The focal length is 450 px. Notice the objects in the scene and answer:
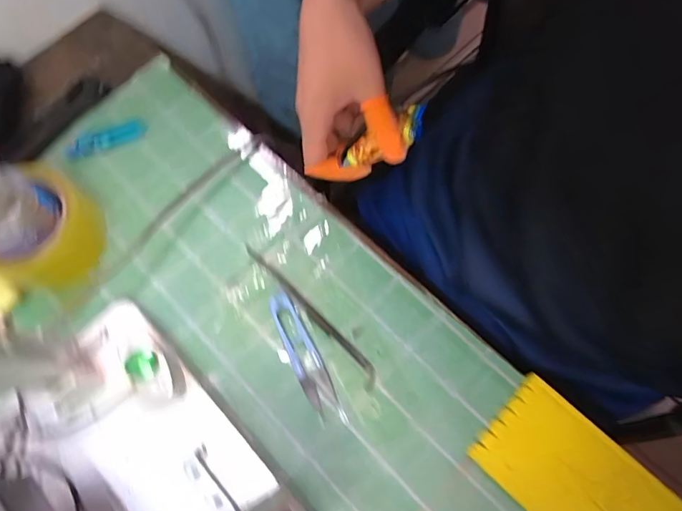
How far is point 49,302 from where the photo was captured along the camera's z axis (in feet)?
1.384

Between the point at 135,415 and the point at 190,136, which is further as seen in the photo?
the point at 190,136

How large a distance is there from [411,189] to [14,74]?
0.435 m

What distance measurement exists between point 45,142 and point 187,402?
304mm

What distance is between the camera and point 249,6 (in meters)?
0.589

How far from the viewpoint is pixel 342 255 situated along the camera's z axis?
40.9 centimetres

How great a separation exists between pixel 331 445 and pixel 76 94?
42.8 cm

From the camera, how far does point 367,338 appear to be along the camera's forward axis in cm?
37.9

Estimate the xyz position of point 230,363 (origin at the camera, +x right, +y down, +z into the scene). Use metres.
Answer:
(-0.093, 0.091, 0.380)

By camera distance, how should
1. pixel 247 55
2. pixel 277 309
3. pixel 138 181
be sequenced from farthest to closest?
pixel 247 55 > pixel 138 181 > pixel 277 309

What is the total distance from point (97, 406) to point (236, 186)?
221mm

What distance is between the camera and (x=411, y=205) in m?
0.474

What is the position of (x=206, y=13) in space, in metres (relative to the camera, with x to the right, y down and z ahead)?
(-0.181, -0.324, 0.613)

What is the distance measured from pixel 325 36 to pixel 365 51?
0.032 metres

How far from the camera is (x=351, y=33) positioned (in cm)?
34.4

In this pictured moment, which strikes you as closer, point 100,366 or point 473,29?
point 100,366

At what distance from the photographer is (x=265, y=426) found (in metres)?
0.362

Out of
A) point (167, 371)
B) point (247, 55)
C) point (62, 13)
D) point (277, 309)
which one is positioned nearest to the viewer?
point (167, 371)

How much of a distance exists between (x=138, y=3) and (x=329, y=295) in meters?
0.463

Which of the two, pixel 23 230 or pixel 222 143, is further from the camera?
pixel 222 143

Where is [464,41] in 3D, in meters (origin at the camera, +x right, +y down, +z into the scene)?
(0.109, -0.189, 0.402)

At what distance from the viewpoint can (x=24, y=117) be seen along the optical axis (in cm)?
46.2

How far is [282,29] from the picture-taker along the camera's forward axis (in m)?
0.606
